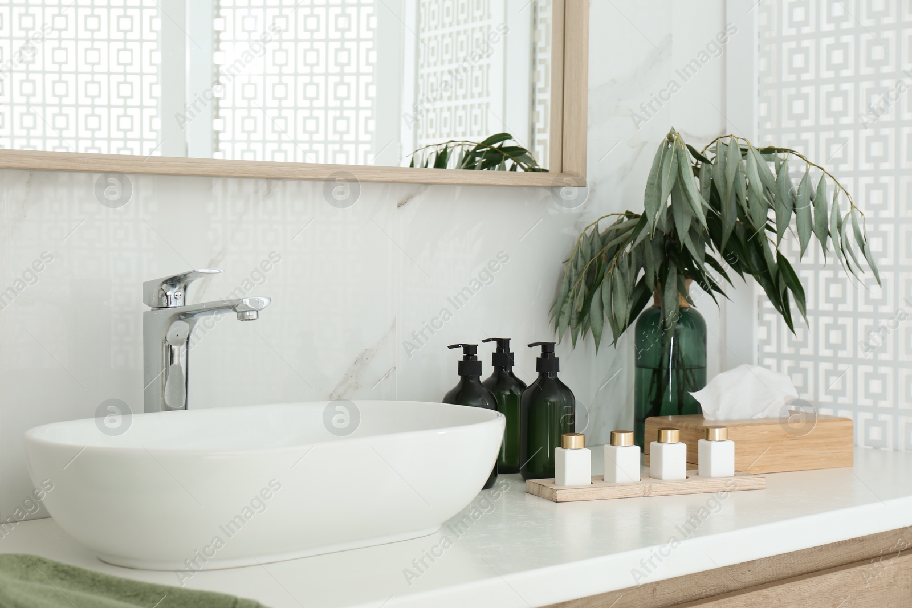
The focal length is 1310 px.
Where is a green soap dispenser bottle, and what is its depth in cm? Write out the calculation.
Location: (472, 392)
Edges: (461, 345), (492, 487)
Size in the image = sqrt((492 - 461)^2 + (487 - 345)^2) = 145 px
Actual size ≈ 18.5 cm
Distance from the camera = focal length * actual size / size in the image = 1310 * 18.5 / 145 = 167.1 cm
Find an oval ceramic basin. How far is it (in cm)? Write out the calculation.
Location: (263, 478)
Edges: (44, 500), (492, 463)
Size in the image = sqrt((492 - 44)^2 + (500 - 463)^2) = 450 px
Actual size ≈ 45.6 cm
Distance from the camera = focal length * actual size / size in the image = 1310 * 45.6 / 450 = 132.7 cm
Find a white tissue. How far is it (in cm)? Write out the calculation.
Location: (746, 394)
Edges: (697, 400), (794, 388)
Size in the image = sqrt((794 - 697)^2 + (400 - 388)^2) = 98 px
Actual size ≈ 13.4 cm
Distance from the camera = focal length * actual size / size in the image = 1310 * 13.4 / 98 = 179.1 cm
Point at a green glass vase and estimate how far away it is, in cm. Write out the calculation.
Location: (667, 366)
Edges: (650, 440), (682, 298)
Size in the image = sqrt((682 - 650)^2 + (440 - 298)^2) = 146 px
Actual size ≈ 20.6 cm
Distance from the camera = focal length * actual size / size in the image = 1310 * 20.6 / 146 = 184.8 cm
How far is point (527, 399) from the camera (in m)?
1.689
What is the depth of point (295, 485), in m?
1.311
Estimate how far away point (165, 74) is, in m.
1.595
